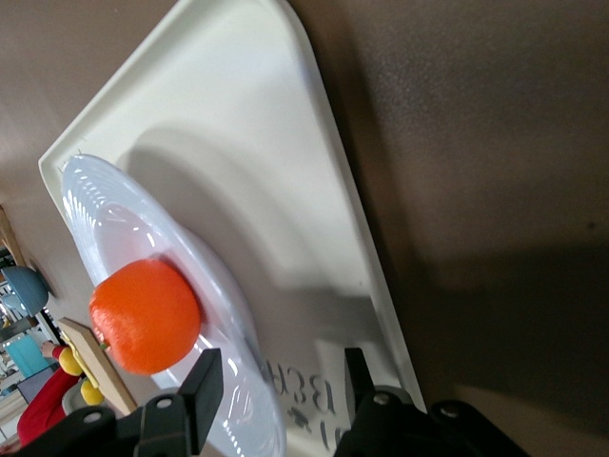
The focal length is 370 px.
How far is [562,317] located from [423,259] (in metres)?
0.04

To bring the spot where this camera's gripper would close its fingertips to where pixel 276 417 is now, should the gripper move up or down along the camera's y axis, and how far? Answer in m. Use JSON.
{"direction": "down", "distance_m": 0.034}

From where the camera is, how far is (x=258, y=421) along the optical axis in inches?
8.00

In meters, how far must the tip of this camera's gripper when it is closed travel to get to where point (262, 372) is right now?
0.02

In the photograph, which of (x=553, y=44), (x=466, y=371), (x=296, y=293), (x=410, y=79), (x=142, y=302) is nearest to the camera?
(x=553, y=44)

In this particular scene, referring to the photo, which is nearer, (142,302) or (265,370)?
(265,370)

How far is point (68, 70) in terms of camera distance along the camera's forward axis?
25.2cm

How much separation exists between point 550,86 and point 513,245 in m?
0.04

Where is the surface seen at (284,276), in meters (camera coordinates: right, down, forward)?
(-0.011, 0.022, 0.178)

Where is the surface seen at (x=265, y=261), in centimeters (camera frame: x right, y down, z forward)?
(-2.1, 1.6, 18.4)

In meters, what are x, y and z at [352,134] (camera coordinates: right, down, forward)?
(0.015, -0.032, 0.122)

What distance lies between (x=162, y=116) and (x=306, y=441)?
22.1cm

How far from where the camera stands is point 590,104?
0.256 ft

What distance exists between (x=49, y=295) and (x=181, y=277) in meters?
0.94

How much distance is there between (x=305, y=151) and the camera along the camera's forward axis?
0.439ft

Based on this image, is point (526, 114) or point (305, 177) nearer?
point (526, 114)

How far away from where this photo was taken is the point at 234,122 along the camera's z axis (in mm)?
153

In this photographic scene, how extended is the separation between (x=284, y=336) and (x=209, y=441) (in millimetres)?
117

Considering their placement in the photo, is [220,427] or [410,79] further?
[220,427]

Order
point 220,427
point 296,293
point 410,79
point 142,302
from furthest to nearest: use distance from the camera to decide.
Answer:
point 220,427 → point 142,302 → point 296,293 → point 410,79

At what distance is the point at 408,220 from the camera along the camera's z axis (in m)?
0.12

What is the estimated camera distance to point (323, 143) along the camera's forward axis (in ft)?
0.42

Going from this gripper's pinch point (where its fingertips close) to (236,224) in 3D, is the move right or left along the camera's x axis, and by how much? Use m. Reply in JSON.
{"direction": "left", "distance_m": 0.025}

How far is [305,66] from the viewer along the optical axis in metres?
0.12

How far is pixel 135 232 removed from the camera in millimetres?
237

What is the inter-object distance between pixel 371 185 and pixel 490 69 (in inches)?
1.96

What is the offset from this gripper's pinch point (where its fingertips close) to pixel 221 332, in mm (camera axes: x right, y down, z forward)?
(-43, 5, 69)
